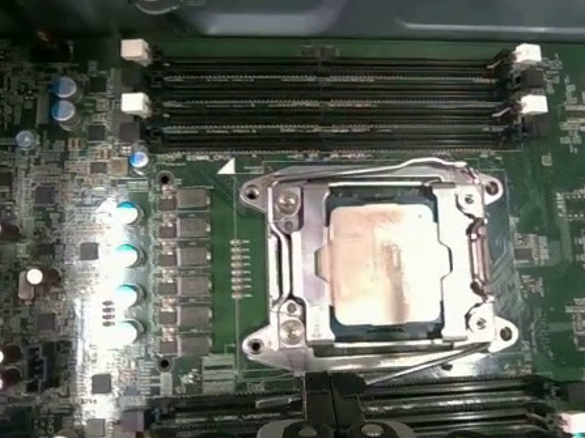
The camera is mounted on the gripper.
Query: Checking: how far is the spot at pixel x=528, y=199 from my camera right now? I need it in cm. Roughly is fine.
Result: 21 centimeters.
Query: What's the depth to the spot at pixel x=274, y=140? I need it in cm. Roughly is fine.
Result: 20 centimeters.
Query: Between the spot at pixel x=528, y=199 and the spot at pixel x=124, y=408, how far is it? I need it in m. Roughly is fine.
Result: 0.17 meters.
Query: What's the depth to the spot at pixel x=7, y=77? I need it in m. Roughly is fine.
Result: 0.19 meters.
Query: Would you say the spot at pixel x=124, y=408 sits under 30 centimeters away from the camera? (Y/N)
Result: Y.
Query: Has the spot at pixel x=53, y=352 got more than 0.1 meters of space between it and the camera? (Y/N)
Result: Y.
